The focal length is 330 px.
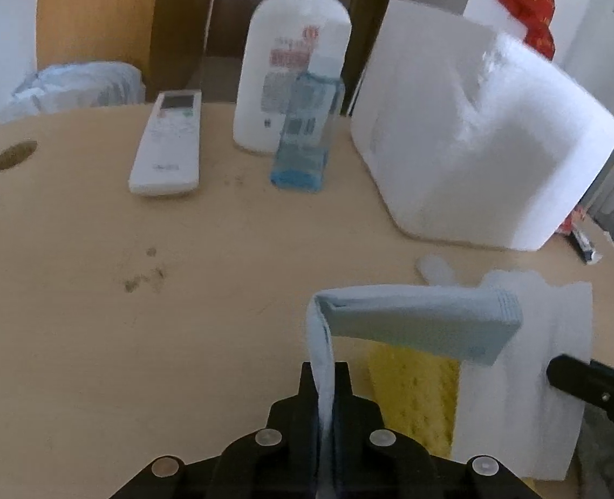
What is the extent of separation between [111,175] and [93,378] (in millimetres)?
166

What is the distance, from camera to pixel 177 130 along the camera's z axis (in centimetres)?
25.4

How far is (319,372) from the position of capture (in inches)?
3.71

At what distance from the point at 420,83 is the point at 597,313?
0.947 ft

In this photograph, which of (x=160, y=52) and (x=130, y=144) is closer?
(x=130, y=144)

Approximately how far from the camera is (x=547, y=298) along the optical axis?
15.6 centimetres

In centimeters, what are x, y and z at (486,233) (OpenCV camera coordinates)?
(14.6, -1.6, 24.3)

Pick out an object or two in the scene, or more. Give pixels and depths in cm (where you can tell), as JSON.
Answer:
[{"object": "wooden table", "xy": [78, 316], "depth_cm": 14.0}, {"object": "white foam box", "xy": [477, 138], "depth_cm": 17.6}, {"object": "folded blue face mask", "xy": [418, 319], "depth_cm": 11.1}, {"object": "small blue bottle", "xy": [305, 132], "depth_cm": 22.3}, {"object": "white remote", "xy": [170, 143], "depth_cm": 23.6}, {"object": "yellow foam net", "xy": [415, 394]}]

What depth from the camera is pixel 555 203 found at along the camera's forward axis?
0.739 feet

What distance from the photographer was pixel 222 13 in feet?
9.39

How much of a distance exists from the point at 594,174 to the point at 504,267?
125 mm

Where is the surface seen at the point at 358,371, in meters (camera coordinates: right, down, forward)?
(0.024, 0.058, 0.149)

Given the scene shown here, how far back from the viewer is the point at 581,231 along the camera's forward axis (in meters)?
0.34

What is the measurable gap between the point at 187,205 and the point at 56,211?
0.10 meters

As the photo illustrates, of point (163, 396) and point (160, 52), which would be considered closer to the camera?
point (163, 396)

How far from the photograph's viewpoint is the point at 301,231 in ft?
0.72

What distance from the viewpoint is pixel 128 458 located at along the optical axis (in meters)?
0.10

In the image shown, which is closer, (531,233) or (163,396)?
(163,396)
